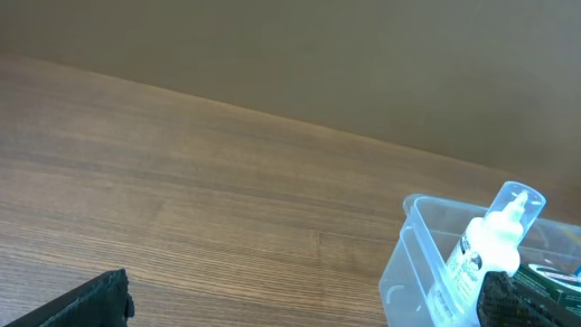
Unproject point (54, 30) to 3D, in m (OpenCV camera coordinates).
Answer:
(-0.348, -0.196, 0.547)

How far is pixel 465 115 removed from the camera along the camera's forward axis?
613 mm

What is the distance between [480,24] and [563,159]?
33.1 cm

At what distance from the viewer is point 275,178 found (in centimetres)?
45.6

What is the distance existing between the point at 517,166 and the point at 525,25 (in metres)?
0.266

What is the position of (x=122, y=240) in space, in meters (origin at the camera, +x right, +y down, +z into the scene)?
(-0.143, 0.065, 0.315)

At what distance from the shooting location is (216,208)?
1.248 ft

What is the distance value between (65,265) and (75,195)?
86 mm

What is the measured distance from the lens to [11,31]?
0.549 meters

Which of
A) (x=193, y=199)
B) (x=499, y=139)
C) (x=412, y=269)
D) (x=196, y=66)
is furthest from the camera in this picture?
(x=499, y=139)

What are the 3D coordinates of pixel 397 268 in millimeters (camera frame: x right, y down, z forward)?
(91, 89, 305)

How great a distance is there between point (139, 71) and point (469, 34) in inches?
20.27

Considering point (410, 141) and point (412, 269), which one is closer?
point (412, 269)

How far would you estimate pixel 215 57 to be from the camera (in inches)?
22.29

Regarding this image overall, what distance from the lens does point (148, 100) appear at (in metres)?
0.547

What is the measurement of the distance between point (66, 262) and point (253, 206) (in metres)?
0.176

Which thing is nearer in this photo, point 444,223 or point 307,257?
point 444,223

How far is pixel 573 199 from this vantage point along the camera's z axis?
64.9 centimetres

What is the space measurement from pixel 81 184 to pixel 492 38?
58.5 centimetres

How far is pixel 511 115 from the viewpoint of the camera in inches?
24.08

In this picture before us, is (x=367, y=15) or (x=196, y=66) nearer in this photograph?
(x=367, y=15)

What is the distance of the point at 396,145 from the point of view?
644mm

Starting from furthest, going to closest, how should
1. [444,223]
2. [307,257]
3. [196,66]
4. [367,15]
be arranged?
[196,66]
[367,15]
[307,257]
[444,223]
